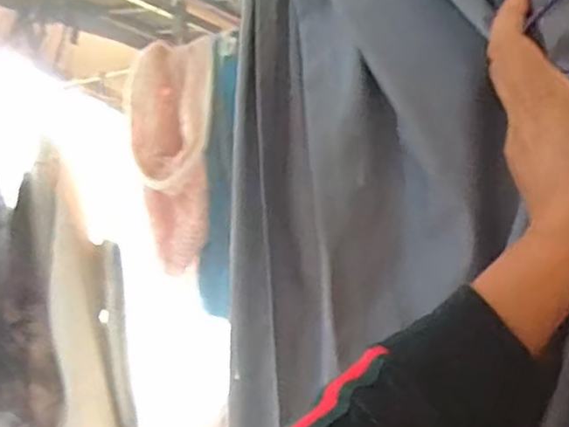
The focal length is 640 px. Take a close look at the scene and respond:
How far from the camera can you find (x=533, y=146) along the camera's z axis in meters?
0.36

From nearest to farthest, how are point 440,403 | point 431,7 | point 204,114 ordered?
point 440,403 < point 431,7 < point 204,114

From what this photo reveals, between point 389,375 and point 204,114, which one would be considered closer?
point 389,375

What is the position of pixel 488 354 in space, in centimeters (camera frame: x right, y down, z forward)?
(10.7, 7.4, 33.0)

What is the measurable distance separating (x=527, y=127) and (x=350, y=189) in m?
0.12

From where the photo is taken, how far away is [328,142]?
17.56 inches

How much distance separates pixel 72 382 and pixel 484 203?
0.52 m

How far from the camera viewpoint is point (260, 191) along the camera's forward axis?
1.634 ft

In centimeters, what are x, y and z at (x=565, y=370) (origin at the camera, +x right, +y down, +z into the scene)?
(15.7, 8.8, 34.9)

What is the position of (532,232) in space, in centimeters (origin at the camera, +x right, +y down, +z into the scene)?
(13.7, 1.1, 35.1)

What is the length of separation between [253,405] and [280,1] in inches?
12.48

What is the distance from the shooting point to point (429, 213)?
0.44m

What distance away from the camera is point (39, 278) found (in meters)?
0.76

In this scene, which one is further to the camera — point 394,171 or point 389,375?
point 394,171

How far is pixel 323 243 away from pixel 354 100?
3.97 inches

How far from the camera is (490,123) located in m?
0.42

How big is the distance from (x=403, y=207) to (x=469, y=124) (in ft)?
0.23

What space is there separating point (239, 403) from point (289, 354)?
0.06 m

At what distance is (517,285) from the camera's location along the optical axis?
13.08 inches

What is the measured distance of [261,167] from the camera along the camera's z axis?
1.616 ft

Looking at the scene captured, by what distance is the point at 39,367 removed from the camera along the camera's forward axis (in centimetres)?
73.0

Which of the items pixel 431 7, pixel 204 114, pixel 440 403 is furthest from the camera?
pixel 204 114
